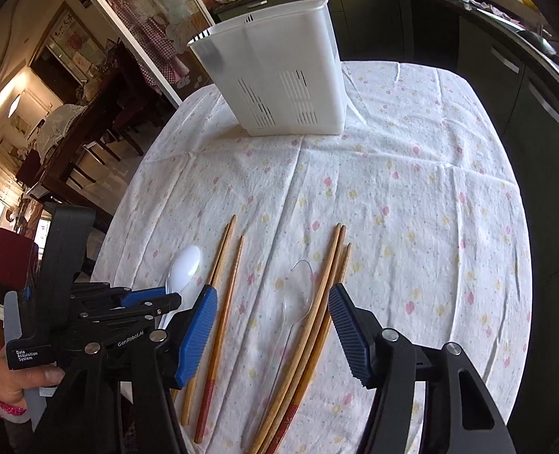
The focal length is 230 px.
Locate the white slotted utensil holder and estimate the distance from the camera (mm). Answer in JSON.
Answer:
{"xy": [279, 85], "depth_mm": 211}

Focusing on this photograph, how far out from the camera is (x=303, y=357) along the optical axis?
166 millimetres

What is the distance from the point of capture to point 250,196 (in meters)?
0.258

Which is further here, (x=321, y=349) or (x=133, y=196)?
(x=133, y=196)

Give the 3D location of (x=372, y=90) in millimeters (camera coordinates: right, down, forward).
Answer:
(138, -200, 282)

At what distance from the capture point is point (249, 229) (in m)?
0.238

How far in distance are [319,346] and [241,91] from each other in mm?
265

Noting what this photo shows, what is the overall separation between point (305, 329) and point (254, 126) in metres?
0.243

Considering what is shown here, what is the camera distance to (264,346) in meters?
0.182

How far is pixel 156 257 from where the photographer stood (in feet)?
0.868

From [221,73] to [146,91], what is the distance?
5.246 ft

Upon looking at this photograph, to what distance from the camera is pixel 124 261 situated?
281 millimetres

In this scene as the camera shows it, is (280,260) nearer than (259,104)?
Yes

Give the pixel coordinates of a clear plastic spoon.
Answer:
(298, 286)

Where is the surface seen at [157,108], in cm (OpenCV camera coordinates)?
(-103.9, -104.0, 163.9)

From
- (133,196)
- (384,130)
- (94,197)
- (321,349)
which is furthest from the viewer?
(94,197)

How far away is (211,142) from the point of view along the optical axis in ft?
1.091

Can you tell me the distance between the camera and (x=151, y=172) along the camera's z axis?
0.355 m

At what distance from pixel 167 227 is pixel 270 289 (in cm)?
16.7
